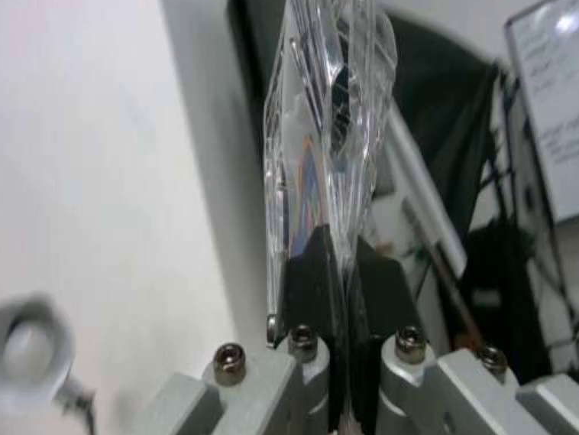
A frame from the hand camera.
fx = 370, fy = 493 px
> Tell me which of the spot at pixel column 11, row 43 and the spot at pixel column 195, row 317 is more distant from the lens.
The spot at pixel column 11, row 43
> how far away is the spot at pixel column 3, row 355 from the camera in this shot
Around 0.527 meters
> Give me the range from the camera to the spot at pixel column 127, row 123.
Around 0.793 meters
> Please tell me the depth of the spot at pixel column 4, row 357 as seen from the camera.
Around 0.530 meters
> please estimate depth for the spot at pixel column 0, row 51
Around 0.905 meters
